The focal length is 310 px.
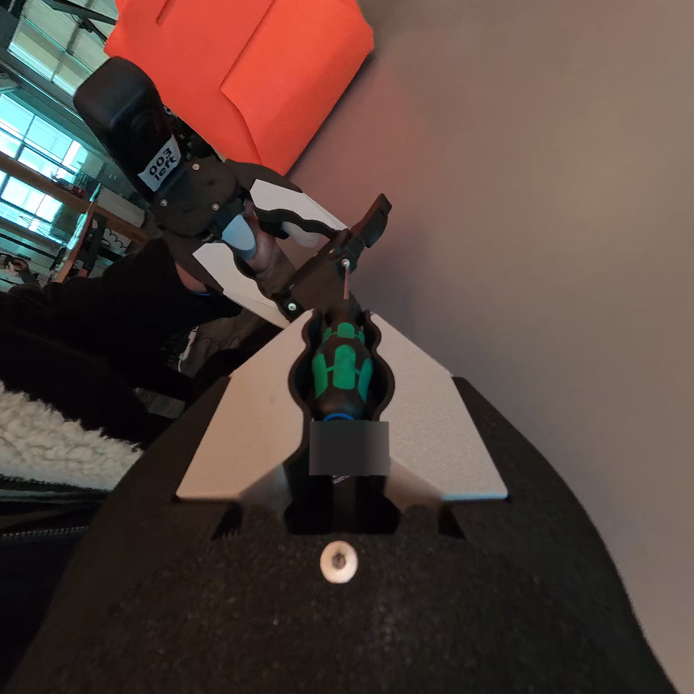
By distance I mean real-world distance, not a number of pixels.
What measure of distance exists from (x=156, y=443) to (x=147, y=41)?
1.812ft

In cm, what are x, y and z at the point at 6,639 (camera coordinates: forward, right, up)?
(16.7, -18.6, -16.0)

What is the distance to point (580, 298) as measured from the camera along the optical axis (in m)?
0.202

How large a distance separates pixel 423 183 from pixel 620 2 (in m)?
0.197

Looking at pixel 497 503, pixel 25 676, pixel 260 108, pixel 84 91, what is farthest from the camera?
pixel 260 108

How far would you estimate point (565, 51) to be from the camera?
0.910 ft

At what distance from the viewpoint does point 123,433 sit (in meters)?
0.253

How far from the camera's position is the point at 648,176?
0.203 metres

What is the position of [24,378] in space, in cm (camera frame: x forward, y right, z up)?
(22.7, -23.9, -2.3)

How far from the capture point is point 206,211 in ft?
0.813

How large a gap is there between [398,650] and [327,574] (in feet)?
0.044

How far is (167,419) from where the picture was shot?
1.038 feet

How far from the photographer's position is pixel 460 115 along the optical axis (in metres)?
0.335

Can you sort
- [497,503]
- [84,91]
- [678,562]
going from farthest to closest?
[84,91]
[678,562]
[497,503]

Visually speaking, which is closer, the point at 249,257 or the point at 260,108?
the point at 249,257

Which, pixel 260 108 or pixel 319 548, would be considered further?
pixel 260 108

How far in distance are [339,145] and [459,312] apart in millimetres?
382

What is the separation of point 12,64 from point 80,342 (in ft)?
24.091

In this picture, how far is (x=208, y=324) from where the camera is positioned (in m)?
2.178

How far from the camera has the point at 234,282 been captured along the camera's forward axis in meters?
0.238

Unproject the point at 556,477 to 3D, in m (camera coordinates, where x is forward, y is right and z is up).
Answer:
(0.067, 0.045, -0.028)

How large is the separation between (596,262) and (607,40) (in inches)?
8.16

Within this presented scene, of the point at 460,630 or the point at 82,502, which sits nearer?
the point at 460,630
